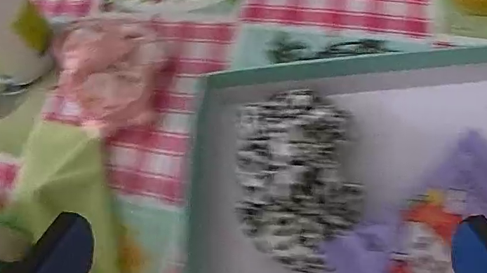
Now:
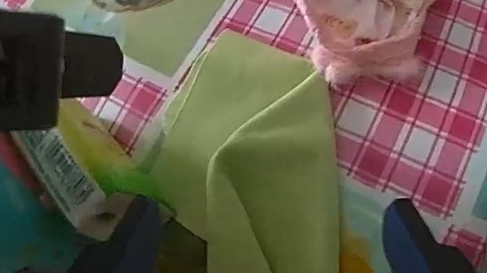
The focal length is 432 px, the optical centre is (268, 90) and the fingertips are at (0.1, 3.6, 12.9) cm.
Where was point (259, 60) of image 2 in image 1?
[60, 135]
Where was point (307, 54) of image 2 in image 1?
[86, 124]
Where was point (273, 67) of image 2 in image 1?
[69, 137]
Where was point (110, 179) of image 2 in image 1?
out of view
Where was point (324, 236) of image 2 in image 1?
[104, 231]
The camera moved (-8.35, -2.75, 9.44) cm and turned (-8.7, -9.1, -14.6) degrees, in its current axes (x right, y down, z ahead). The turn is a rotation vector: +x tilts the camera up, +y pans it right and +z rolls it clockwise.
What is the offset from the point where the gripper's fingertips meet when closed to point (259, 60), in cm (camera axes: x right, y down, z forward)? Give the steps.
Same point in image 1: (60, 135)
Lens distortion: too large to triangulate
Depth ≈ 17.1 cm
Right of the camera = (x - centre x) * depth / focal length = (259 - 268) * 17.1 / 432 = -0.4 cm
Down from the camera = (y - centre y) * depth / focal length = (60 - 90) * 17.1 / 432 = -1.2 cm
From the fingertips = (right, down, depth) - fingertips = (-0.4, -1.2, 17.1) - (0.1, 3.6, 12.9) = (-0.5, -4.8, 4.2) cm
Between the fingers? no
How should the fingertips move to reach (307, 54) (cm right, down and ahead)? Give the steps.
Same point in image 1: (86, 124)
Lens distortion: too large to triangulate
Depth ≈ 17.7 cm
Right of the camera = (x - centre x) * depth / focal length = (307 - 268) * 17.7 / 432 = 1.6 cm
Down from the camera = (y - centre y) * depth / focal length = (54 - 90) * 17.7 / 432 = -1.5 cm
From the fingertips = (right, down, depth) - fingertips = (1.6, -1.5, 17.7) - (0.1, 3.6, 12.9) = (1.5, -5.1, 4.8) cm
Between the fingers? no
